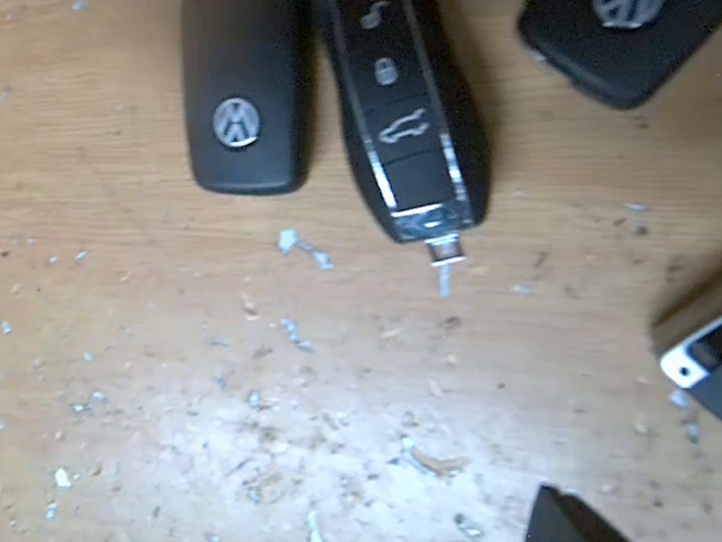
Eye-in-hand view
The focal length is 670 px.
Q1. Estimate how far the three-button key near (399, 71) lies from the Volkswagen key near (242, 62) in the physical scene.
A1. ~0.039 meters

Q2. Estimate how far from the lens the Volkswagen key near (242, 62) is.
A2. ~0.162 meters

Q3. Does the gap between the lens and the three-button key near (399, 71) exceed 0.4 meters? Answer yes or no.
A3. no

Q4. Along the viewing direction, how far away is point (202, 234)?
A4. ~0.193 meters

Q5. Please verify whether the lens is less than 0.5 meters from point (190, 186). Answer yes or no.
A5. yes

